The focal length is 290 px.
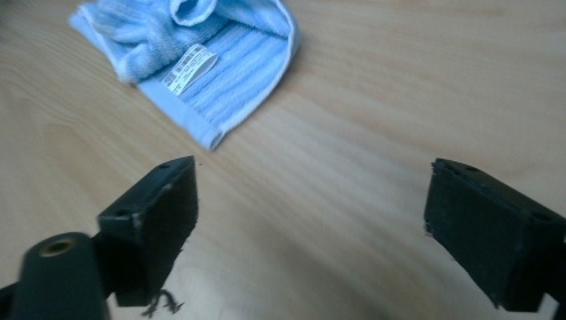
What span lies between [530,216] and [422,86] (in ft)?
0.386

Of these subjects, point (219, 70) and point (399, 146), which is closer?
point (399, 146)

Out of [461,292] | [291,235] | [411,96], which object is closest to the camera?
[461,292]

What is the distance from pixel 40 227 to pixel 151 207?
15.5 centimetres

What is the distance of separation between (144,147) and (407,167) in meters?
0.156

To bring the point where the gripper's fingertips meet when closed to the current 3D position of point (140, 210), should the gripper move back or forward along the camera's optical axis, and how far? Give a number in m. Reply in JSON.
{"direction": "back", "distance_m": 0.049}

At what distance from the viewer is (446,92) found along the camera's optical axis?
15.6cm

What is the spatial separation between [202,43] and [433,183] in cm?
19.5

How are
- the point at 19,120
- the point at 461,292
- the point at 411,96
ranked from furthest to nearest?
the point at 19,120 → the point at 411,96 → the point at 461,292

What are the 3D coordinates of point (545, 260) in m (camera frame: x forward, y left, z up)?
(0.061, -0.056, -0.021)

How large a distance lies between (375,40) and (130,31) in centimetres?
18.3

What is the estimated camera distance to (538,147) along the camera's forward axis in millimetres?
131

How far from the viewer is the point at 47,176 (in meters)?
0.191

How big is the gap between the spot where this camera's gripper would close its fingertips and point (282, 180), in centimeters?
4.0

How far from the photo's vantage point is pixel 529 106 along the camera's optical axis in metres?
0.142

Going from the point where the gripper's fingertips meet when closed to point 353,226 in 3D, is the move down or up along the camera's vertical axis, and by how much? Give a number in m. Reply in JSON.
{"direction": "down", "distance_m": 0.023}

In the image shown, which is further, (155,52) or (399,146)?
(155,52)

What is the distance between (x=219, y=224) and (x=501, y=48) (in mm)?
183

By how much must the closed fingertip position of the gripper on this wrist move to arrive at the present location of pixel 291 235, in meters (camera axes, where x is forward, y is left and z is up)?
(0.023, 0.005, -0.029)

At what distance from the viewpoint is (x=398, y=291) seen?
0.114 m

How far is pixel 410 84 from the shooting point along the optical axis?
0.539ft

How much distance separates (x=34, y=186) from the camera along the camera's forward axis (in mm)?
189

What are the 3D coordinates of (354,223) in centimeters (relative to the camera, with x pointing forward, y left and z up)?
(13.2, -3.3, -2.9)

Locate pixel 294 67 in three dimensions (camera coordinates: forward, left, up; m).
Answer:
(0.193, -0.008, 0.061)

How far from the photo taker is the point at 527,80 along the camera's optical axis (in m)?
0.149

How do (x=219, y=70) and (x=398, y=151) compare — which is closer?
(x=398, y=151)

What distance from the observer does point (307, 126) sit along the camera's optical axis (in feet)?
0.543
